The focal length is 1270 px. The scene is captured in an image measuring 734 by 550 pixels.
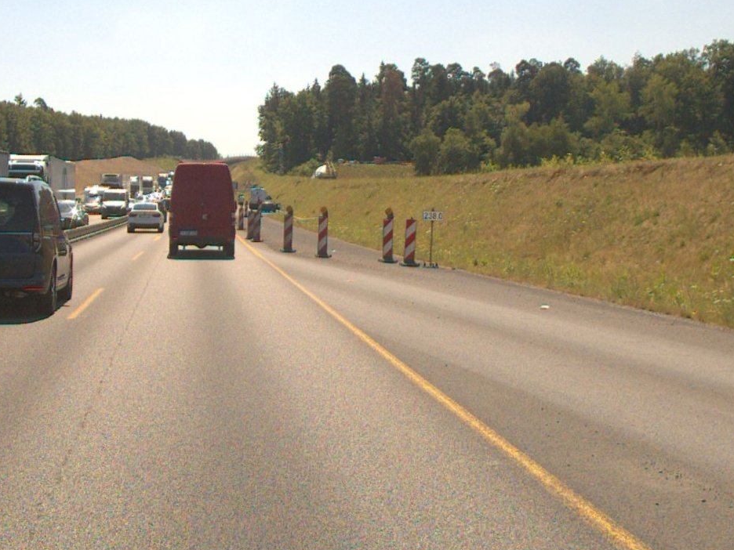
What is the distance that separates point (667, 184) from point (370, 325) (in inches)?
861

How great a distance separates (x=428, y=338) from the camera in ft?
49.0

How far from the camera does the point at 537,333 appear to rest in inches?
628

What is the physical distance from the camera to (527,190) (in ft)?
165

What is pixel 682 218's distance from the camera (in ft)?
105

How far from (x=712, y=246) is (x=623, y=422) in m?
19.8

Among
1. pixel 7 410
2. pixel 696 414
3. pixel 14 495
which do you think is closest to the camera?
pixel 14 495

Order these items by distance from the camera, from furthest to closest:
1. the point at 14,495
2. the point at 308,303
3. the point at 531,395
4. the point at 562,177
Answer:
the point at 562,177 → the point at 308,303 → the point at 531,395 → the point at 14,495

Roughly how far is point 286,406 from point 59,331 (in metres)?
6.06

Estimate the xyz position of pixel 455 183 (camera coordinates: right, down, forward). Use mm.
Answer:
(4441, -4432, 65037)

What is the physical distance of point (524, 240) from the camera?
41.5 meters

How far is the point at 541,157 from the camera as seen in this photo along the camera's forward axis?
54.7 m

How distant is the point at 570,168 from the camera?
47651mm

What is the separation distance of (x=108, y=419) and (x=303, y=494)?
253cm

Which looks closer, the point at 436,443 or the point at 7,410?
the point at 436,443

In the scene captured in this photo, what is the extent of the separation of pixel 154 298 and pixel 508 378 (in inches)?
372

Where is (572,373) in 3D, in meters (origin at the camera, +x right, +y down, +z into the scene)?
(1.90, 0.87, 12.22)

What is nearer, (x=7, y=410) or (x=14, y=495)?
(x=14, y=495)

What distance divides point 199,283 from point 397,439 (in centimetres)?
1596

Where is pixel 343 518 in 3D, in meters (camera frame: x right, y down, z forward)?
(-0.13, 1.15, 6.40)

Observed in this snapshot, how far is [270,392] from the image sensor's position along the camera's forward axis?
34.7 ft

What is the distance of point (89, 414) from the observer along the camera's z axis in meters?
9.06

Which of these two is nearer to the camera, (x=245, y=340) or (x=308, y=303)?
(x=245, y=340)
